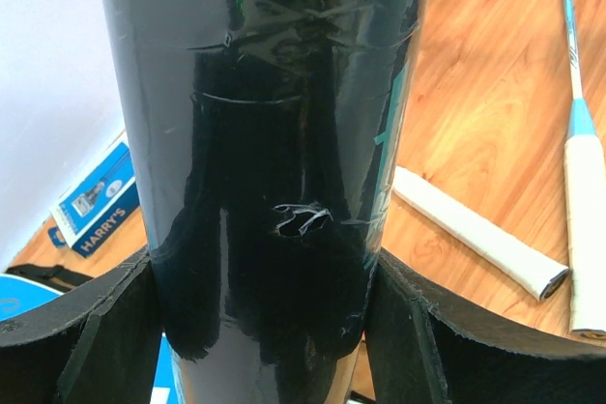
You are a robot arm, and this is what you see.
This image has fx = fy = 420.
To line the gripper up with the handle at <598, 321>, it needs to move 21.5 cm to the right.
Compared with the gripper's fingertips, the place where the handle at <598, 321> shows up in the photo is lower.
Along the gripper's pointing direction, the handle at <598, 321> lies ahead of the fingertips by 2.8 cm.
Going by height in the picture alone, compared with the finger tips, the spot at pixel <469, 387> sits lower.
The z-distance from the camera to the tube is 7.1 cm.
